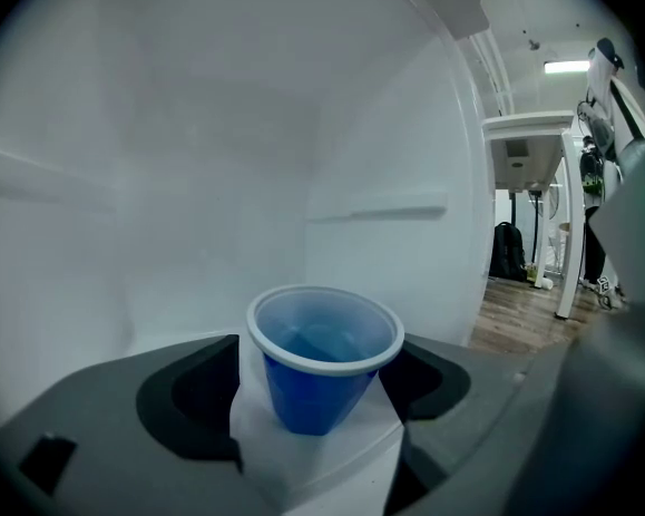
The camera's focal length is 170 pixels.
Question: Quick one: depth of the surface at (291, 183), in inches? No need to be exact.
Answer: In camera coordinates, the surface at (291, 183) has a depth of 7 in.

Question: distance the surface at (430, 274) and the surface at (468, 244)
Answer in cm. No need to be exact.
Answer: Between the surface at (430, 274) and the surface at (468, 244), the distance is 3 cm.

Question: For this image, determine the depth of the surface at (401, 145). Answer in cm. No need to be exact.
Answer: The camera sees the surface at (401, 145) at a depth of 10 cm.

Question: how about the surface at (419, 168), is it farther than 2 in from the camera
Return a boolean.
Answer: true

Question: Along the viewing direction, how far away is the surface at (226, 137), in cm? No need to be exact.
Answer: In camera coordinates, the surface at (226, 137) has a depth of 12 cm.

